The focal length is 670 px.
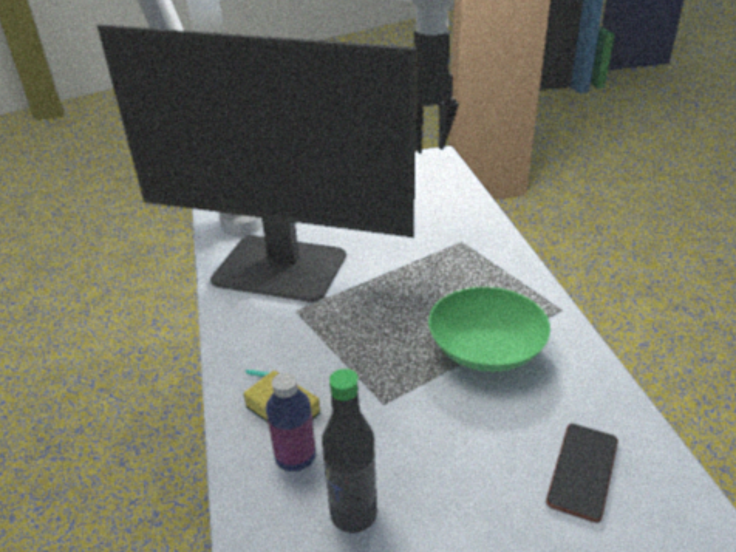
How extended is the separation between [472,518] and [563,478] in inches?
5.23

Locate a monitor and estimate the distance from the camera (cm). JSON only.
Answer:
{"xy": [271, 141], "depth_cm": 110.8}

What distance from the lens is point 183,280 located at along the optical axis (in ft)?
7.493

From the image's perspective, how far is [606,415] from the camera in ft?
3.109

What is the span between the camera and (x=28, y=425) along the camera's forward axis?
1782 mm

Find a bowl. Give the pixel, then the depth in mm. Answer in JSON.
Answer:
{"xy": [489, 328], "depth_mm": 1101}

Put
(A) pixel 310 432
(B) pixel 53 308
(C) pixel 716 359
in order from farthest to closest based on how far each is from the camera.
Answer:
(B) pixel 53 308
(C) pixel 716 359
(A) pixel 310 432

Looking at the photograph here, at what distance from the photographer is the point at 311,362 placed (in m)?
1.060

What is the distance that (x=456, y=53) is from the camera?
2.303 meters

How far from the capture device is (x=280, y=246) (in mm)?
1244

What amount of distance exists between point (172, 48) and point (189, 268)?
1.355m

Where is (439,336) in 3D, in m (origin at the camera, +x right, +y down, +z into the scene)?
(0.114, 0.095, 1.059)

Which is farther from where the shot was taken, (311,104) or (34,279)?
(34,279)

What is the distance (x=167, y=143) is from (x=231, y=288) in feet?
0.890

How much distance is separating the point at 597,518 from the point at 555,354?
30.2cm

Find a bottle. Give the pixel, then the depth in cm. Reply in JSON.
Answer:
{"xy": [291, 424], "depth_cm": 83.8}

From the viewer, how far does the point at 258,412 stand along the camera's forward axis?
96.2 cm

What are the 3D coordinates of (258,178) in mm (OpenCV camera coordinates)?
(-185, -166, 1158)

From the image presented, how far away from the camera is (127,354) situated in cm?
199.2
